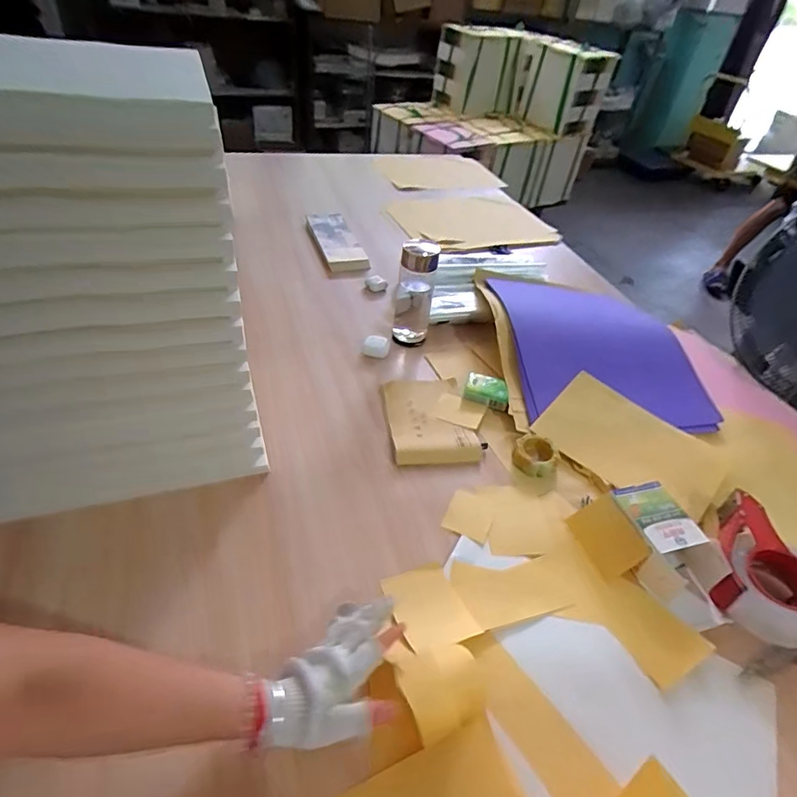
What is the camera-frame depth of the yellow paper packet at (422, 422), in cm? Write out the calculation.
Edge pixels: (389, 438), (479, 439)
Actual span across the line of sight ≈ 14.3 cm
Span in the image = √((479 − 389)² + (439 − 438)²) = 90 px
Focal length ≈ 510 px
Distance = focal length × actual span ÷ span in the image = 510 × 14.3 ÷ 90 = 81.0 cm
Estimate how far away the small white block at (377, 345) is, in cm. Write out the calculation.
Edge pixels: (361, 347), (390, 347)
Actual span across the line of sight ≈ 5.3 cm
Span in the image = 390 − 361 = 29 px
Distance = focal length × actual span ÷ span in the image = 510 × 5.3 ÷ 29 = 93.2 cm
